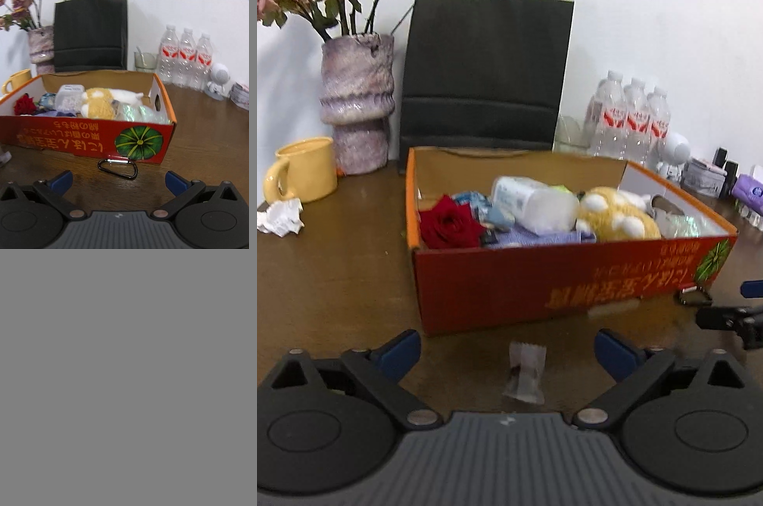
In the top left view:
| farther one between the black carabiner near column 116, row 167 and the spot at pixel column 206, row 114 | spot at pixel column 206, row 114 |
| farther one between the spot at pixel column 218, row 153 and the spot at pixel column 216, row 97 | spot at pixel column 216, row 97 |
| farther one between the spot at pixel column 214, row 163 and the spot at pixel column 158, row 231 | spot at pixel column 214, row 163 |
| farther one between the spot at pixel column 138, row 151 and the spot at pixel column 93, row 95 | spot at pixel column 93, row 95 |
| the black carabiner near column 116, row 167 distance from the spot at pixel column 138, row 151 (cm) | 3.6 |
| the spot at pixel column 216, row 97 → the spot at pixel column 93, row 95 length (cm) | 44.0 |
